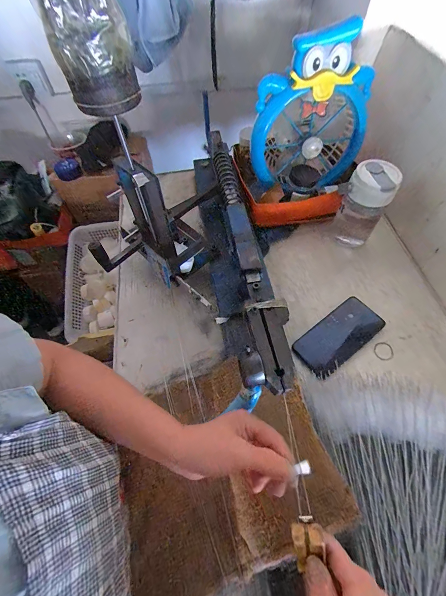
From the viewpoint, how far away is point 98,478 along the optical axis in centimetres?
25.7

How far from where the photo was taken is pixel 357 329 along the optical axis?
49.4 centimetres

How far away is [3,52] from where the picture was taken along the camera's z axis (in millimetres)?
691

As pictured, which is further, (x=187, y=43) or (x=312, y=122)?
(x=187, y=43)

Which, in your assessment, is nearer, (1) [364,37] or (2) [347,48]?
(2) [347,48]

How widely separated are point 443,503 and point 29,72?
1.297 meters

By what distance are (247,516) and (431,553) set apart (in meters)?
0.204

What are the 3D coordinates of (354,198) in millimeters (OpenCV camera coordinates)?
(230, -174, 491)

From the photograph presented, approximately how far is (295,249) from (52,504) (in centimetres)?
54.2

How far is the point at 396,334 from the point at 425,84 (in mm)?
436

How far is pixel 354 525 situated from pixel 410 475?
90mm

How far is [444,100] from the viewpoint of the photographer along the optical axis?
45.7 centimetres

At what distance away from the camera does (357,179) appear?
488 mm

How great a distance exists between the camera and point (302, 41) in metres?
0.440

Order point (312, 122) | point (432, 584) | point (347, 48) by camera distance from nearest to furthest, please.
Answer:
point (432, 584) → point (347, 48) → point (312, 122)

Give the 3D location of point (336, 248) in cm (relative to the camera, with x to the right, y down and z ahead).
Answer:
(23.5, -10.3, 58.3)

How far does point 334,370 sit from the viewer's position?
0.460 meters

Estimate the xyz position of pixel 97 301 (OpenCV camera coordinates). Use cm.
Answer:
(-38.4, 1.2, 85.6)

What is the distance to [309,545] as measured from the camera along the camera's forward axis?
0.217 m

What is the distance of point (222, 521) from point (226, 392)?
0.159 meters

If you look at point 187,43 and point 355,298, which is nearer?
point 355,298

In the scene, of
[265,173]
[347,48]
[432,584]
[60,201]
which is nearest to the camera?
[432,584]

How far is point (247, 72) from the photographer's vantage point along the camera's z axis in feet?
2.737
